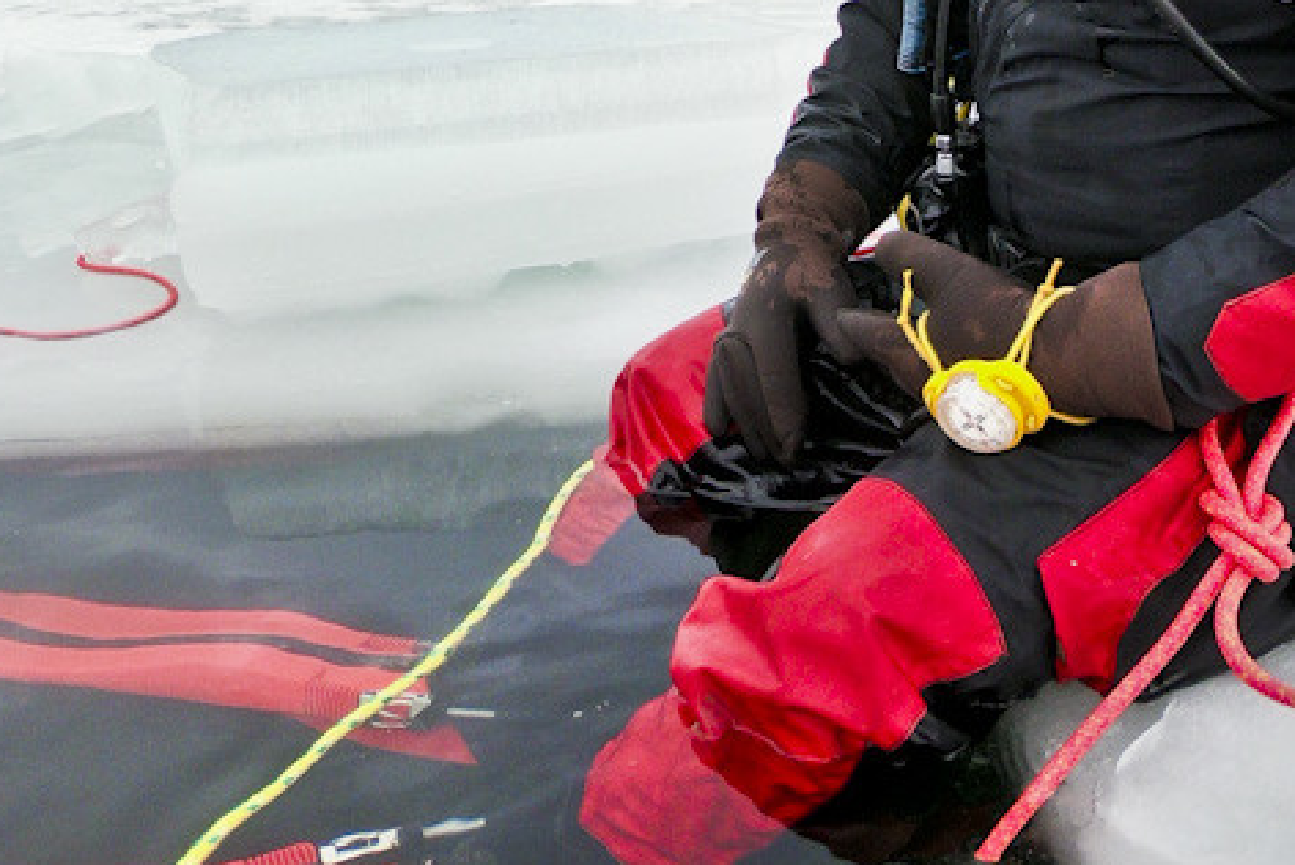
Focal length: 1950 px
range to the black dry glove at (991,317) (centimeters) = 135
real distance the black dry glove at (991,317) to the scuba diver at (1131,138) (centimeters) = 17
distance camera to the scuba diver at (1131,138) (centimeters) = 141
